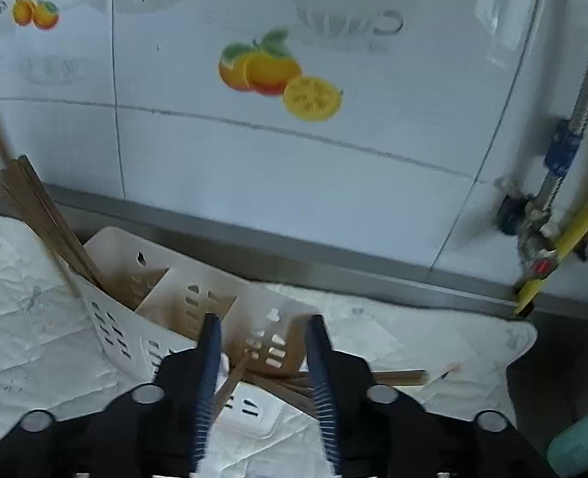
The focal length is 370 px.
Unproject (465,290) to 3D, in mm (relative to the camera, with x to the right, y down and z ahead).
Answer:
(178, 53, 355)

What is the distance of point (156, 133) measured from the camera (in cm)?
31.1

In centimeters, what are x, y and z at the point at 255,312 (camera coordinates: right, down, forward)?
(-2.9, 5.7, 28.3)

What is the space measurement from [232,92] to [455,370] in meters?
0.38

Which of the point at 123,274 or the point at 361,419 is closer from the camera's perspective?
the point at 361,419

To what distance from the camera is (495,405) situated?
368mm

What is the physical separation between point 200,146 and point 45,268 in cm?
26.4

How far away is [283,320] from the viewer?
0.28m

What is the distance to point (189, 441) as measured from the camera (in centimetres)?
7.0

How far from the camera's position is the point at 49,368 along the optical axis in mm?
309

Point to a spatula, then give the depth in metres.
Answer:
(276, 353), 0.275 metres

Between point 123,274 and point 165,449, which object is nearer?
point 165,449

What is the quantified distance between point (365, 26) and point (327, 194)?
0.492 ft

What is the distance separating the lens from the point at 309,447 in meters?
0.31

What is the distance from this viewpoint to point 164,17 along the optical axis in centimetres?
24.1

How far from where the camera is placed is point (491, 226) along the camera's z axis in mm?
324

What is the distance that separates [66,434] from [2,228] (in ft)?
1.48

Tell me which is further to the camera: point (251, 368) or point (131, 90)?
point (131, 90)
